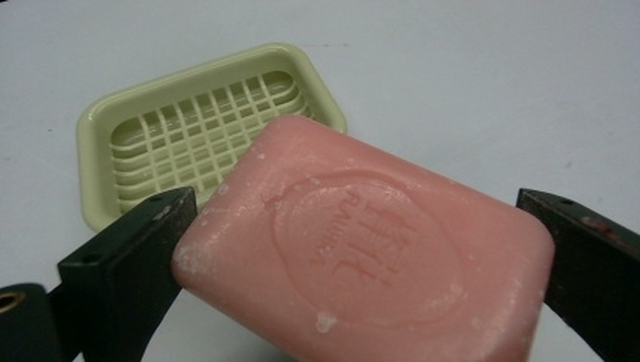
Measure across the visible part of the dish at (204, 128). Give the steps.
Real span: about 12.0 cm
Edges: (79, 173), (329, 93)
Apparent span = sqrt((329 - 79)^2 + (173 - 93)^2) = 262 px
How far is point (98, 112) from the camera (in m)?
0.165
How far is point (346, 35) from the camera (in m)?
0.232
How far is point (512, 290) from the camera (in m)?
0.061
